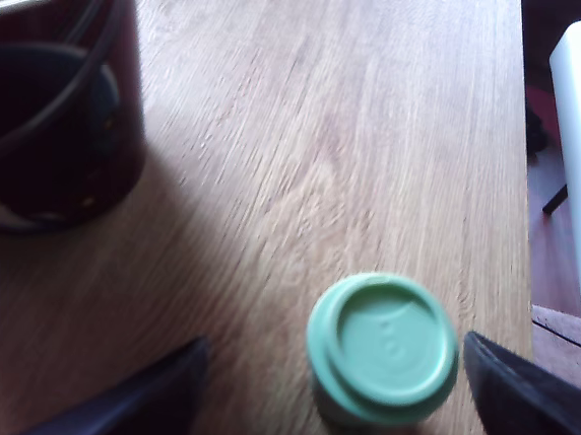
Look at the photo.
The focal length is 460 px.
Question: 10 millimeters of clearance, enough for the upright mint green capsule near <383, 348>? (yes/no)
Answer: No.

Question: From this vantage point, how far off is the upright mint green capsule near <383, 348>? I need it in mm. Digits only.
Answer: 105

Question: Depth reading at the wooden table near <322, 133>? I need it in mm. Digits only.
Answer: 196

